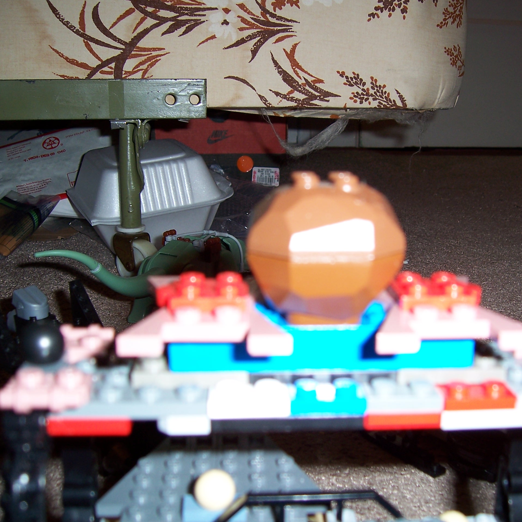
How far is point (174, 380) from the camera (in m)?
0.152
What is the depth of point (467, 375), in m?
0.160
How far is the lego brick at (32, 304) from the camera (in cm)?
36.2
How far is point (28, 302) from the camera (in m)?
0.357
